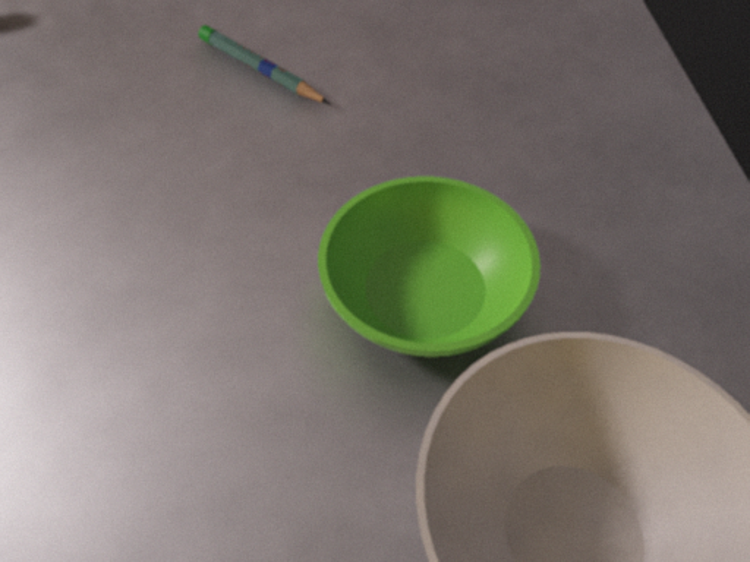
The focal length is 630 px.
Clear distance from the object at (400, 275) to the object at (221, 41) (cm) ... 8.5 cm
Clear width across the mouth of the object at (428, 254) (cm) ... 8.2 cm
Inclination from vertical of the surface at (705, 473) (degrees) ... 37 degrees
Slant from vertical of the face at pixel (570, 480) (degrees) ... 90 degrees
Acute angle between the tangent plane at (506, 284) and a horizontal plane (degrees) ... 48 degrees
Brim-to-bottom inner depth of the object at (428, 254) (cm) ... 2.2 cm
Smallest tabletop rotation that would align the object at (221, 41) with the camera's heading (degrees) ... 48 degrees
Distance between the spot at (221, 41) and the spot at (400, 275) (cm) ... 19.4 cm
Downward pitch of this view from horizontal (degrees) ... 54 degrees
